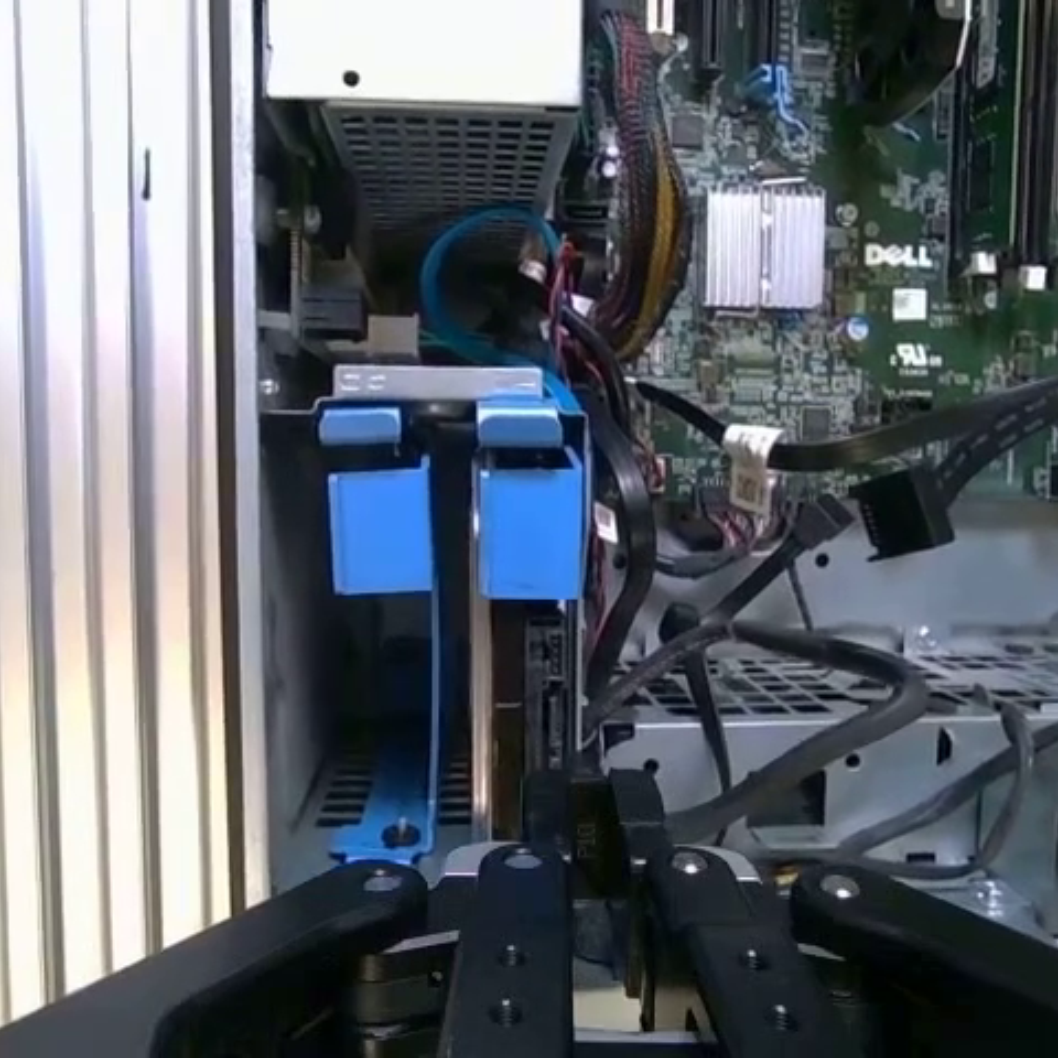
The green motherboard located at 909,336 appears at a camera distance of 13 inches.
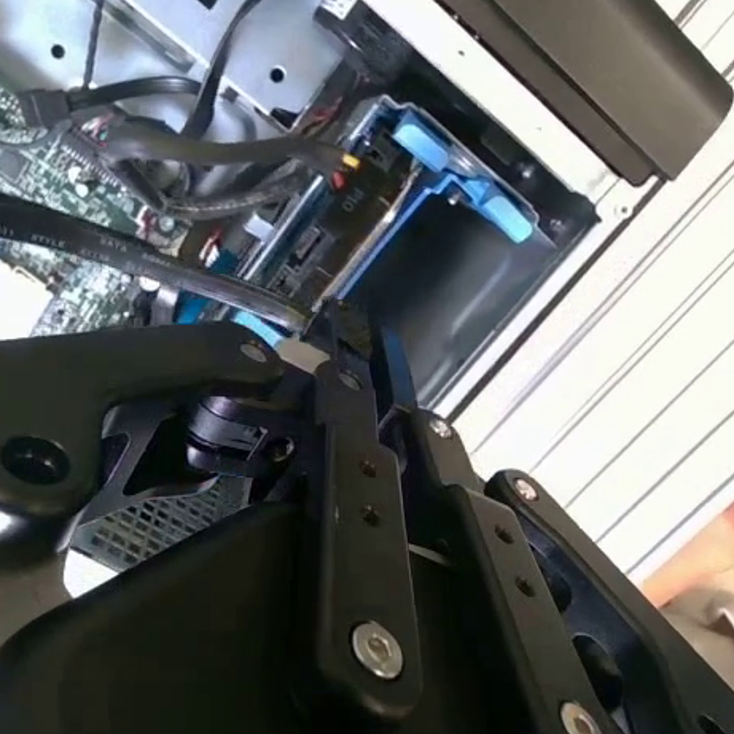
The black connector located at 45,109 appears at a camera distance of 10 inches.
